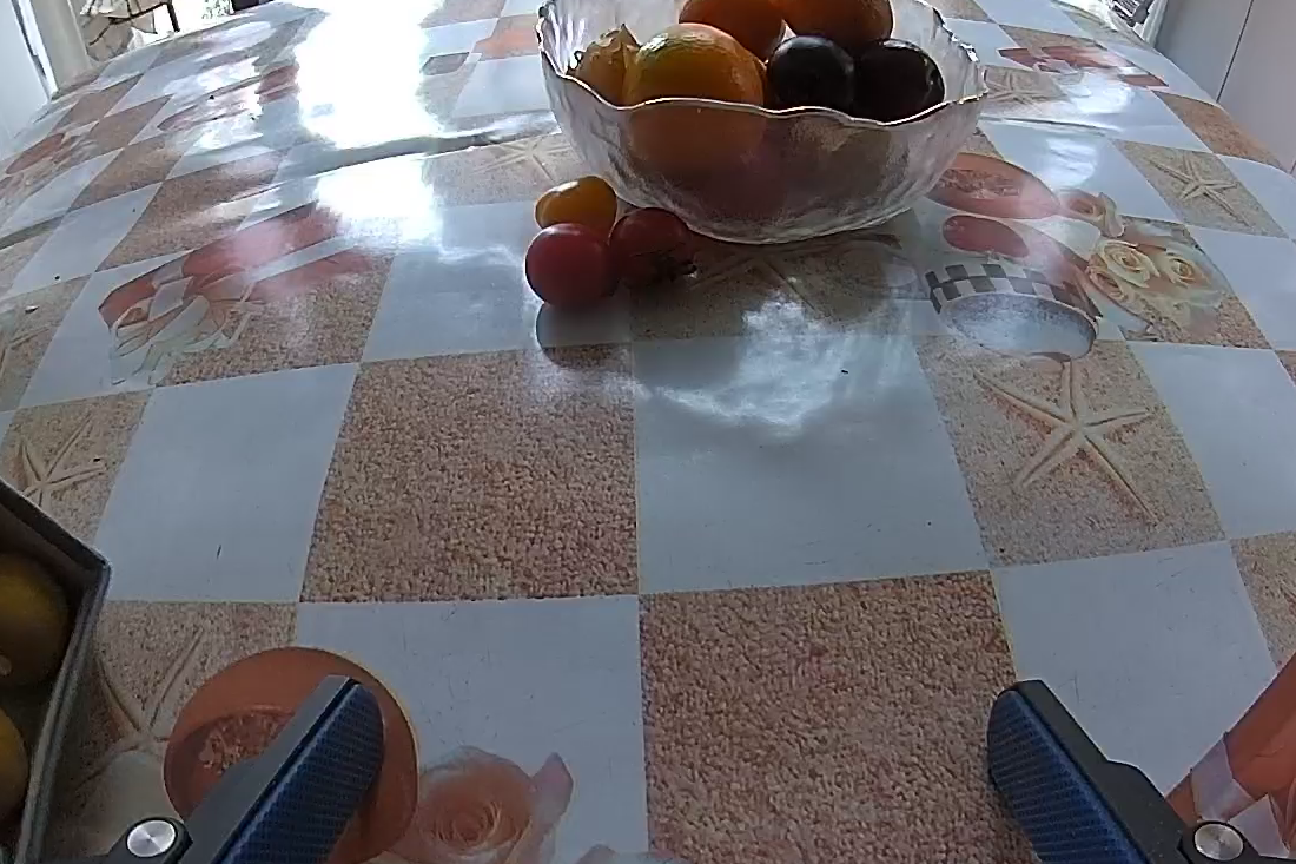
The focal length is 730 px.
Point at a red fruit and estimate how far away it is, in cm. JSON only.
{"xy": [566, 263], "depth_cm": 16.2}
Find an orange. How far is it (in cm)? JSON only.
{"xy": [742, 2], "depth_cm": 18.9}
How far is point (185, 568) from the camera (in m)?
0.127
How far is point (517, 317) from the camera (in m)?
0.169
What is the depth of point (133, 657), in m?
0.115
